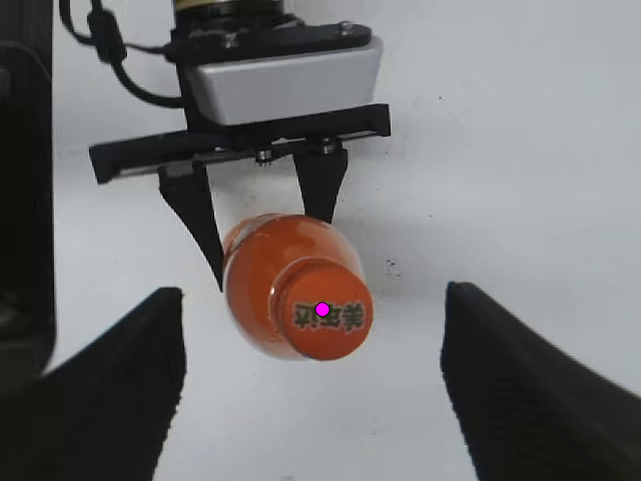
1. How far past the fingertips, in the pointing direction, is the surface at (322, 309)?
1.1 inches
